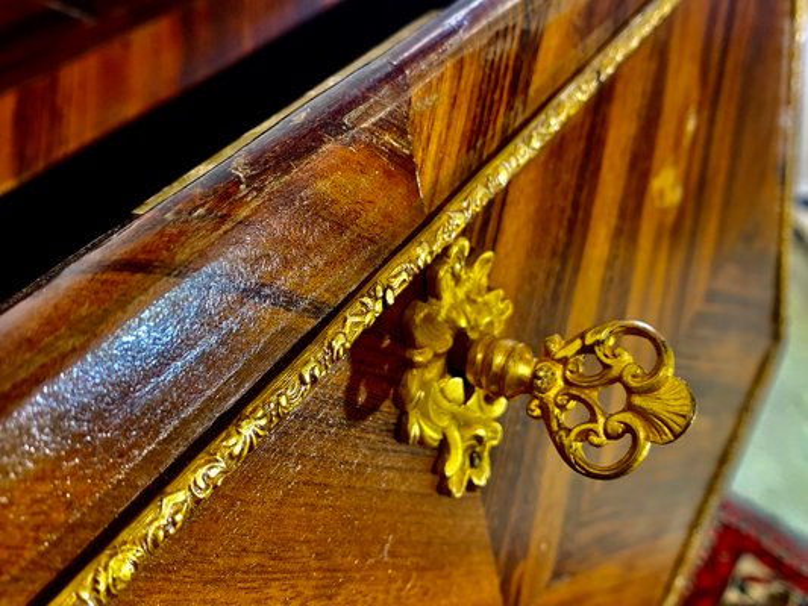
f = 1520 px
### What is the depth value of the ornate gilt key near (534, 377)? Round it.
Approximately 30 cm.

